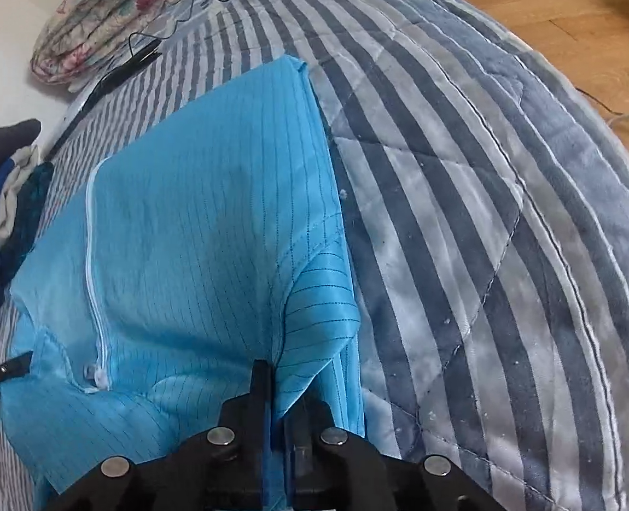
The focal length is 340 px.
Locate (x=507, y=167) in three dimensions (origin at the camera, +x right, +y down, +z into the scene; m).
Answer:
(0.091, -0.042, 0.135)

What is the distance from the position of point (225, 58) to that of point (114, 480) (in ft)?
1.268

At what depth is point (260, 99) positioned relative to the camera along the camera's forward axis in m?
0.177

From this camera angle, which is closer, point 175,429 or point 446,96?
point 175,429

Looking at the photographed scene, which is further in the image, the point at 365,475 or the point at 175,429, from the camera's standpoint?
the point at 175,429

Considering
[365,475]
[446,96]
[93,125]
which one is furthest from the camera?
[93,125]

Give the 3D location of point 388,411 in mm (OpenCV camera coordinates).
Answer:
(30, 59, 119)

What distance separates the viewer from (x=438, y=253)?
0.448 feet

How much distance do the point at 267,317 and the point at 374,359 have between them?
0.046 metres

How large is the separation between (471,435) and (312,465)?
0.221ft

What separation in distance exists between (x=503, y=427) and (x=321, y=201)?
112 millimetres

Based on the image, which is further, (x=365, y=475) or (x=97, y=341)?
(x=97, y=341)

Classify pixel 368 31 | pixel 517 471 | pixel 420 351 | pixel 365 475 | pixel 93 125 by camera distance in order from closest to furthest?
1. pixel 365 475
2. pixel 517 471
3. pixel 420 351
4. pixel 368 31
5. pixel 93 125

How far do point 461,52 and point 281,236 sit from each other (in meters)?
0.171

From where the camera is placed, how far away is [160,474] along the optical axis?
0.196 ft

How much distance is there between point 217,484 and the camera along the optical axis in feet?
0.195

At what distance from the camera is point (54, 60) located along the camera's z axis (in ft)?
2.573

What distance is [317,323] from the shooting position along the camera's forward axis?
11.0 centimetres

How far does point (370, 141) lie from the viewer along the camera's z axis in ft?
0.567

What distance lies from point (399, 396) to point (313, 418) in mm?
47

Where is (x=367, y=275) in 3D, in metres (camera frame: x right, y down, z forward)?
(0.023, 0.009, 0.147)

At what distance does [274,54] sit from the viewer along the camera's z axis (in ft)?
0.875

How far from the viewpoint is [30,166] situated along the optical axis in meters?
0.471
